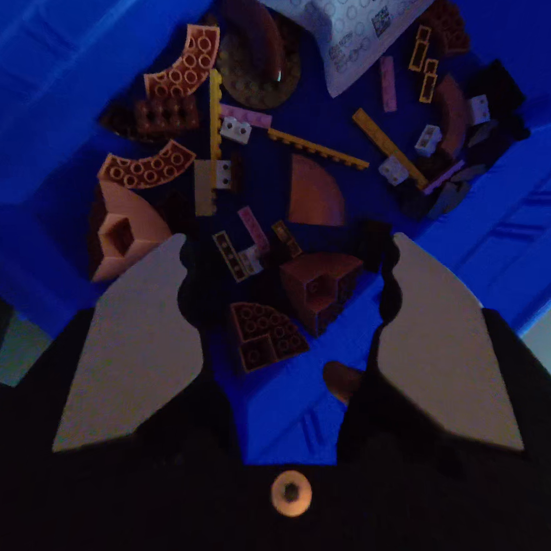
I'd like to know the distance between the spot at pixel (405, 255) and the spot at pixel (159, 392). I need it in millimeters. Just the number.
80
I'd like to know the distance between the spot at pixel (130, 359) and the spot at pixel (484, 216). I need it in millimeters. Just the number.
192
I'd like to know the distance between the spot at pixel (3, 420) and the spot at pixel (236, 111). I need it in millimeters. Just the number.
178
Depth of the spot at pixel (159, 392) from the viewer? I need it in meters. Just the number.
0.07
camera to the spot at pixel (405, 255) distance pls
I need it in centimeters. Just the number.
11
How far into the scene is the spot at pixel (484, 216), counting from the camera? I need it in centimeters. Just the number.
18
